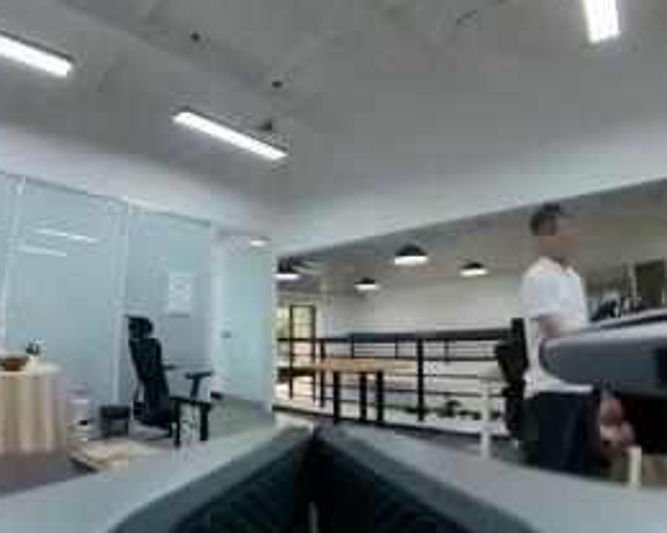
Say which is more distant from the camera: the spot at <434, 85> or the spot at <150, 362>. spot at <434, 85>
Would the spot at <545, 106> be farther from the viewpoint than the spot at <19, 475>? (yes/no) Yes
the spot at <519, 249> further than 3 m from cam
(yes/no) Yes
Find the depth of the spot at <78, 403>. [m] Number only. 2.87
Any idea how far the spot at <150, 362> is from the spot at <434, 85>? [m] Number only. 3.93
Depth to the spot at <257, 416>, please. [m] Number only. 4.42
